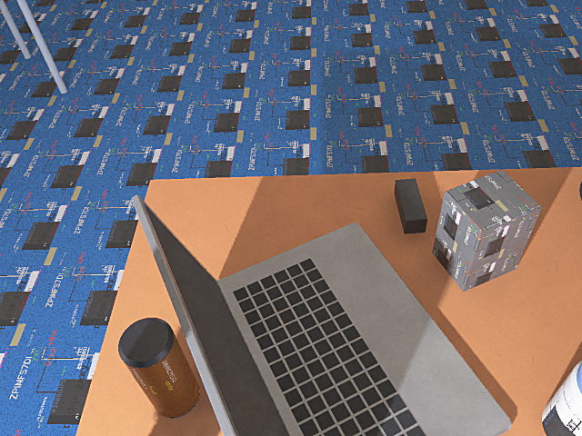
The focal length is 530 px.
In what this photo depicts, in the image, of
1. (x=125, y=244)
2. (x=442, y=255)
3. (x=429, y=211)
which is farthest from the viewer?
(x=125, y=244)

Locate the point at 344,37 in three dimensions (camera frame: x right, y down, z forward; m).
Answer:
(0.231, -0.785, 2.304)

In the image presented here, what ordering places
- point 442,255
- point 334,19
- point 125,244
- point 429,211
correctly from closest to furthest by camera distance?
point 442,255 → point 429,211 → point 125,244 → point 334,19

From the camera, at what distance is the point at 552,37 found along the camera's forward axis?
218.8 centimetres

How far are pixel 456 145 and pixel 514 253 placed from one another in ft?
4.007

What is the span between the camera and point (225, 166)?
1.813m

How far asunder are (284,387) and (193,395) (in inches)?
3.91

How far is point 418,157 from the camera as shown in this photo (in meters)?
1.774

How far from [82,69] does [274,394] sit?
2093 mm

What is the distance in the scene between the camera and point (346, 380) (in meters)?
0.588

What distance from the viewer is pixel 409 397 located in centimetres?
57.1

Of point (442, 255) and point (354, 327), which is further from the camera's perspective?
point (442, 255)

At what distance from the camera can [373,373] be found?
0.590 meters

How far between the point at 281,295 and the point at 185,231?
0.624 feet

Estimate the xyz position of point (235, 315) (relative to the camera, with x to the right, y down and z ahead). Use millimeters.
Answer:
(-69, 121, 653)

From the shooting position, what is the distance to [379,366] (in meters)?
0.595

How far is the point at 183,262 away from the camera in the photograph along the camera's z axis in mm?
549

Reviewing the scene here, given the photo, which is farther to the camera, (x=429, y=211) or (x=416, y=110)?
(x=416, y=110)

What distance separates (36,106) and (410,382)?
202.8cm

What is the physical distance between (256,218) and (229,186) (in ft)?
0.269

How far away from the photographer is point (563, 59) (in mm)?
2082

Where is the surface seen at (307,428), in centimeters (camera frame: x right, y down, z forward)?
(1.8, 22.1, 55.6)

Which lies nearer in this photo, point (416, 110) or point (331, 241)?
point (331, 241)
